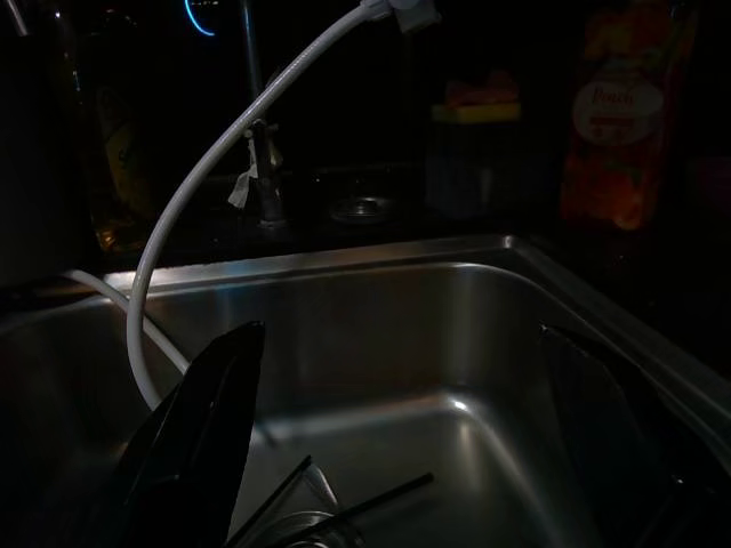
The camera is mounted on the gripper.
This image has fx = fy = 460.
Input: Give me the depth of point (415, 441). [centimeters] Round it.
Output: About 49 cm
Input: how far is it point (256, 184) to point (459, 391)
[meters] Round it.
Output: About 0.31 m
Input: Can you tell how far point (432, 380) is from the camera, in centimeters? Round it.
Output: About 52 cm
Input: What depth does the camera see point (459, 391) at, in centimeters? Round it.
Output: About 52 cm
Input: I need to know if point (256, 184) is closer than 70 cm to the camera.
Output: Yes
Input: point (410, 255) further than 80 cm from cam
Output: No
